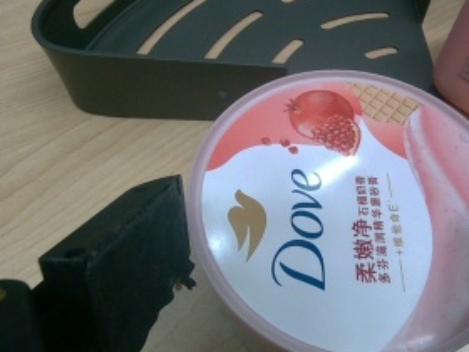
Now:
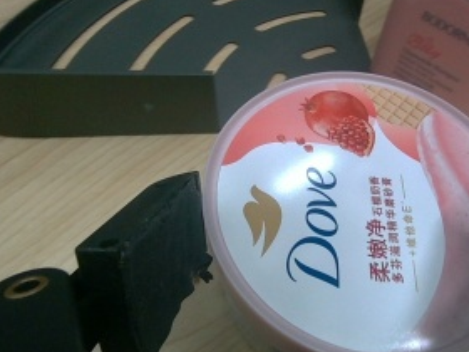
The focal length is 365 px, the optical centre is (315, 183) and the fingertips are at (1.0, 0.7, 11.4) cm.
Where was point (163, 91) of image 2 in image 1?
[235, 80]
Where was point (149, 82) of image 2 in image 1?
[222, 71]
